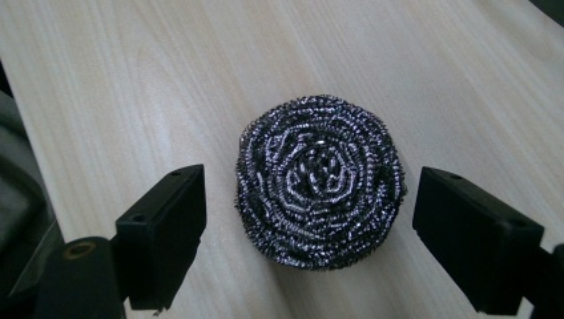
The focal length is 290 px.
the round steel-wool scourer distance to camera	9.2 cm
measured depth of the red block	not in the image
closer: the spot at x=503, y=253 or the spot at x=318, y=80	the spot at x=503, y=253
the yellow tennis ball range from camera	no yellow tennis ball in view
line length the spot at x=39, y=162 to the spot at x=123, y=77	5.8 cm
